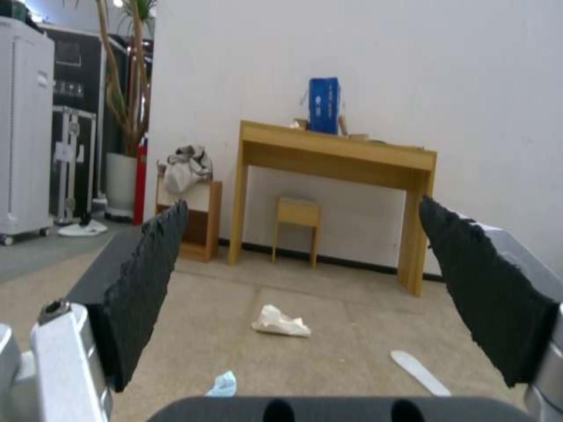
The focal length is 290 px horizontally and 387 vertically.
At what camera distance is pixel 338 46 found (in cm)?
236.5

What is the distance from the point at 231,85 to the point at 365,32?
1164mm

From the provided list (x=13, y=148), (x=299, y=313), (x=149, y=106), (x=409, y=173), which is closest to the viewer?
(x=299, y=313)

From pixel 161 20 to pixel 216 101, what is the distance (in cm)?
69.5

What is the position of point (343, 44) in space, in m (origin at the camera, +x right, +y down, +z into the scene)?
(0.509, -1.036, 2.362)

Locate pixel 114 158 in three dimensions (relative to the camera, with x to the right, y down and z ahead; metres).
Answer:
(-1.576, -0.372, 2.674)

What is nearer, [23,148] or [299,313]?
[299,313]

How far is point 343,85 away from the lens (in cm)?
239.0

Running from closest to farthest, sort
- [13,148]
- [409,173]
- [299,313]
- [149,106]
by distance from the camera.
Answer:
[299,313], [13,148], [409,173], [149,106]

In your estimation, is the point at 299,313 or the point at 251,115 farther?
the point at 251,115

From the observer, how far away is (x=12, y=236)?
5.844 ft

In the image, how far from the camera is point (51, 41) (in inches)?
76.23

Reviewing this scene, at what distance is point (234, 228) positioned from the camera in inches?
82.62

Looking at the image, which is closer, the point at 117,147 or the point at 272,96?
the point at 272,96

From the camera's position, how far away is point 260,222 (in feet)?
8.252

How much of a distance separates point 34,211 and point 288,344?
1.871m

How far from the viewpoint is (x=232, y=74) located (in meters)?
2.442

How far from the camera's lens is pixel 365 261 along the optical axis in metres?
2.481

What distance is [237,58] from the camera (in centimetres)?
242.6

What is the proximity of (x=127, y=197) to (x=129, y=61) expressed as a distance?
4.135 ft

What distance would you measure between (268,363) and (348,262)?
5.074ft

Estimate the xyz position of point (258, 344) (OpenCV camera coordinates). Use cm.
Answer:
(-9.8, 41.6, 117.9)

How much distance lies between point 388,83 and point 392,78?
0.043 metres
